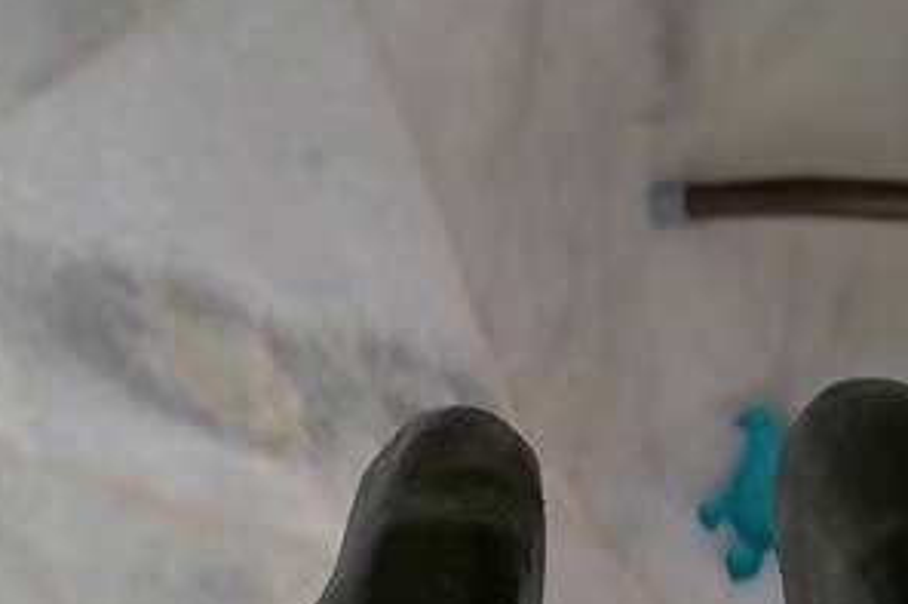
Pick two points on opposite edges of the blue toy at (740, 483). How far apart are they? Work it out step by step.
Real span ~ 9.0 cm
Edge pixels: (732, 577), (748, 409)
Apparent span = sqrt((748 - 732)**2 + (577 - 409)**2) = 169 px
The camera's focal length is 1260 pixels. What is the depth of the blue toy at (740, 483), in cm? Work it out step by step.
Distance = focal length * real span / apparent span = 1260 * 9.0 / 169 = 67.1 cm
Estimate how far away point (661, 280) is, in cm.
68.8
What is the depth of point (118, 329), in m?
0.682
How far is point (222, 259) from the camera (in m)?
0.688
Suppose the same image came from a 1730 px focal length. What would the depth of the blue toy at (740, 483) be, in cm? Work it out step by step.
Distance = focal length * real span / apparent span = 1730 * 9.0 / 169 = 92.1 cm
